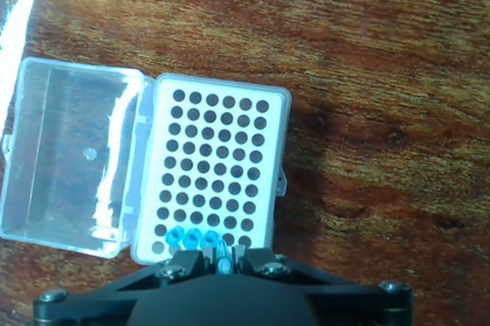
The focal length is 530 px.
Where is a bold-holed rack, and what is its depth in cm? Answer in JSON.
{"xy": [211, 173], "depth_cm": 32.4}
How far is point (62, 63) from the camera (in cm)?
38.6
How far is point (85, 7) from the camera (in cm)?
39.0
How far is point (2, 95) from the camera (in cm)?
39.0
